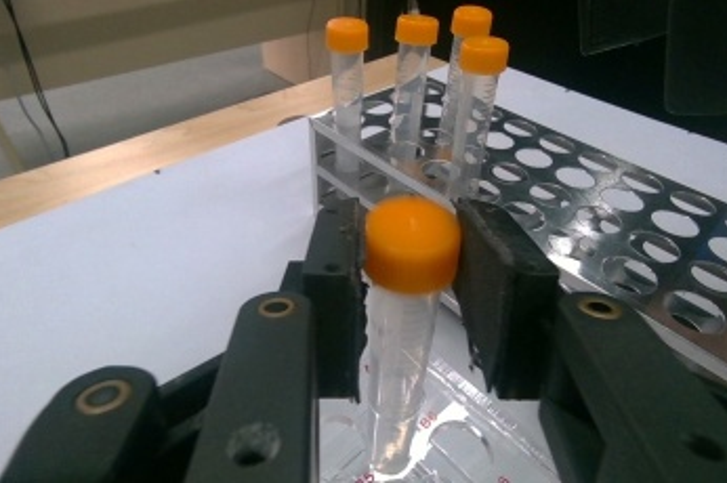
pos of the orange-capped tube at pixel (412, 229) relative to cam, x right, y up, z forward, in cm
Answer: (0.9, 0.0, 7.8)
